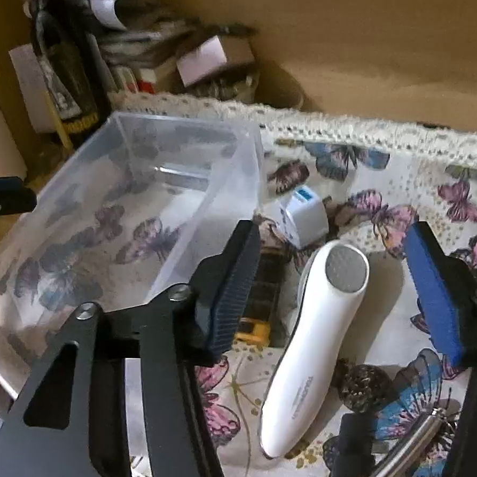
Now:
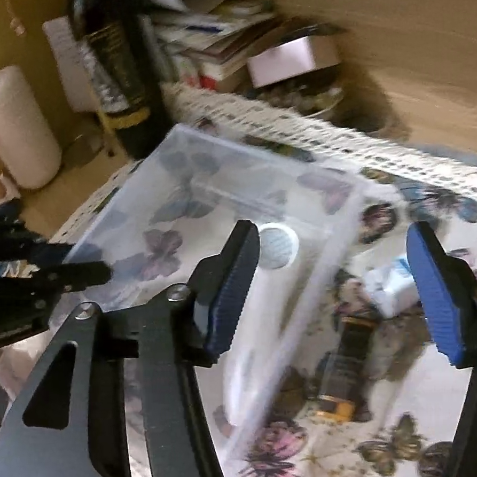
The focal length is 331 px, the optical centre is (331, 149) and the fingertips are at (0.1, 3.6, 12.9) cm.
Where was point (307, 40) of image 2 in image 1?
[221, 38]
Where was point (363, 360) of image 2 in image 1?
[278, 286]
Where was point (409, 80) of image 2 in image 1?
[314, 64]
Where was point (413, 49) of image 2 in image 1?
[313, 36]
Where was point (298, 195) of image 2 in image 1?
[221, 164]
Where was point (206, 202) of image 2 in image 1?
[145, 180]
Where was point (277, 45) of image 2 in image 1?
[198, 46]
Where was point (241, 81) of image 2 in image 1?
[172, 84]
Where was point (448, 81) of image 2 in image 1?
[348, 59]
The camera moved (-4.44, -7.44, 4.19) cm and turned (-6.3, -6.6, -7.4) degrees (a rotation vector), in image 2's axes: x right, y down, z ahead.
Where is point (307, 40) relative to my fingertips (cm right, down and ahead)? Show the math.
Same point in image 1: (221, 38)
Lens distortion: too large to triangulate
Estimated depth ≈ 30.3 cm
Right of the camera ≈ -2.3 cm
Down from the camera ≈ -10.4 cm
Offset = (right, down, depth) − fingertips = (-2.3, -10.4, 30.3) − (0.1, 3.6, 12.9) = (-2.4, -14.0, 17.4) cm
Between the fingers? no
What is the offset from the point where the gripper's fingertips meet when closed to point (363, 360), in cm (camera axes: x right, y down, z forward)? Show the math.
Same point in image 1: (278, 286)
Lens distortion: too large to triangulate
Estimated depth ≈ 19.2 cm
Right of the camera ≈ 2.1 cm
Down from the camera ≈ 14.5 cm
Offset = (right, down, depth) − fingertips = (2.1, 14.5, 19.2) − (0.1, 3.6, 12.9) = (2.0, 10.9, 6.3) cm
Between the fingers? no
